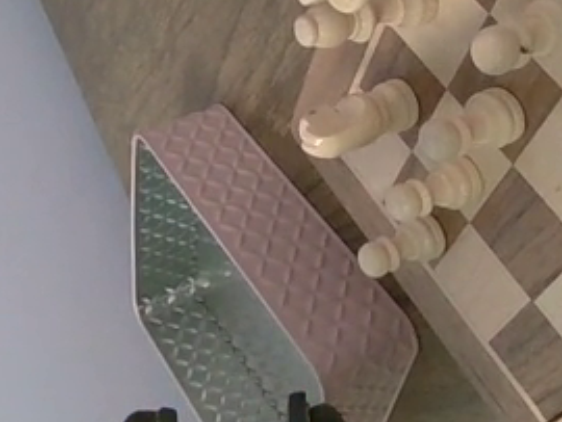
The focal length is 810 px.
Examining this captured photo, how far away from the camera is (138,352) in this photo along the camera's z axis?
0.669 m

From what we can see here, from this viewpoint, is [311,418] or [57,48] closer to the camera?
[311,418]

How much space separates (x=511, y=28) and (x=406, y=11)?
4.9cm

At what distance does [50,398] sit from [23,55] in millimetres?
298

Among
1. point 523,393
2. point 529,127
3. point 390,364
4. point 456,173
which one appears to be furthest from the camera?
point 390,364

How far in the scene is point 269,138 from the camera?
1.314 ft

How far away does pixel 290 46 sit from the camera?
35.3 cm

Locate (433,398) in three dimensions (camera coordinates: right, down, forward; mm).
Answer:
(65, 80, 361)

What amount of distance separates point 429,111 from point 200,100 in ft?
0.724

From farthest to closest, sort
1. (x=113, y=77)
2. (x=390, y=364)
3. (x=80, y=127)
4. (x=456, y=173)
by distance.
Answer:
(x=80, y=127), (x=113, y=77), (x=390, y=364), (x=456, y=173)

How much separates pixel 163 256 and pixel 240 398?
10.0 centimetres

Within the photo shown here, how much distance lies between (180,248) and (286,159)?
0.147m

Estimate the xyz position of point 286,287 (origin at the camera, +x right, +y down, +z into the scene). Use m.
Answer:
(0.002, 0.033, 0.354)

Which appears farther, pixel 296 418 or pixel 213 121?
pixel 213 121

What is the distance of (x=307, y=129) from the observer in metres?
0.244

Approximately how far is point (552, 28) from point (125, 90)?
39.9 centimetres

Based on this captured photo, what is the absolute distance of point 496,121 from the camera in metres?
0.218

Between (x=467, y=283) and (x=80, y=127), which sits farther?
(x=80, y=127)

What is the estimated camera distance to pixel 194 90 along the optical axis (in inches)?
17.79

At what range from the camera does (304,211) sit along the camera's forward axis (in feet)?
1.264

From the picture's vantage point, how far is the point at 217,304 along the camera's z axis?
0.540 metres

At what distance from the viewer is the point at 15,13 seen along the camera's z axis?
709mm

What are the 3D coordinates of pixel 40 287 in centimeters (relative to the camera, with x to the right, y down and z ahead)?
(-19.6, 6.3, 65.4)
